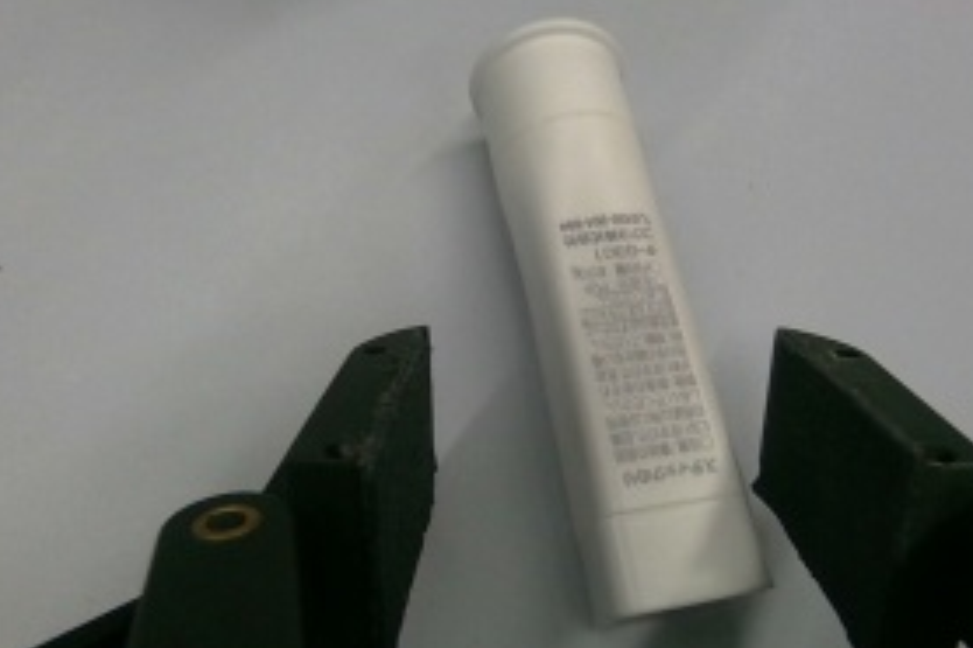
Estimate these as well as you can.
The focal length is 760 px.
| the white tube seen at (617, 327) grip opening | 21 millimetres |
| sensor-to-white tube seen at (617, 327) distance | 100 millimetres |
